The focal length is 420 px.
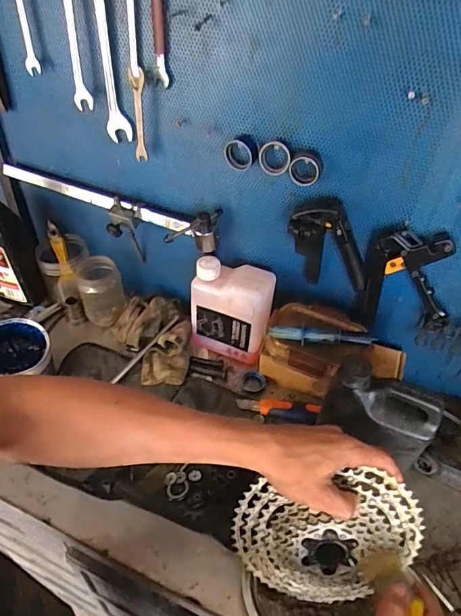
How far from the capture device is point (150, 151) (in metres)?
0.61

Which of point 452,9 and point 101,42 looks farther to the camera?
point 101,42

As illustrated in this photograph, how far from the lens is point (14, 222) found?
0.67 m

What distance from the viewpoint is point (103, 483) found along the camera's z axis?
21.86 inches

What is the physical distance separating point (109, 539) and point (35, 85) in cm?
63.4

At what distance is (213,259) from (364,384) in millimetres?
287

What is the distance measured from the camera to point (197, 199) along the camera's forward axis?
62.6cm

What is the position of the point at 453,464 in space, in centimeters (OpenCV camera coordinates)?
(30.6, 21.5, 57.5)

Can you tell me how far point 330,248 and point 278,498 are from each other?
32.6 cm

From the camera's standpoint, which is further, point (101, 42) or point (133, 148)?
point (133, 148)

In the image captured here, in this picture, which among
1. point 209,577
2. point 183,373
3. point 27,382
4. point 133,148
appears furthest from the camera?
point 183,373

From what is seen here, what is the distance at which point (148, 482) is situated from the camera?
1.871 ft

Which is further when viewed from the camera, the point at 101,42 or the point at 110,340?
the point at 110,340

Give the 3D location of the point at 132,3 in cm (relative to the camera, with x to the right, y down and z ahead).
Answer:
(-12.0, -37.4, 51.5)

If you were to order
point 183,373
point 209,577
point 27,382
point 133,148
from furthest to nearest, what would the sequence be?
point 183,373, point 133,148, point 209,577, point 27,382

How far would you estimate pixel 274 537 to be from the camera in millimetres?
440

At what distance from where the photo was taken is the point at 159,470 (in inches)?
22.79

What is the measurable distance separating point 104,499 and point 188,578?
14.8cm

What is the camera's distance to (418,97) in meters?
0.44

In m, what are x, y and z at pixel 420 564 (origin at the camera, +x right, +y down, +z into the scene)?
(0.238, 0.321, 0.523)

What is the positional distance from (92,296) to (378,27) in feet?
1.80

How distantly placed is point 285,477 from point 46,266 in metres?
0.55

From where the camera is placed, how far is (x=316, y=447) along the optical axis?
1.289 ft
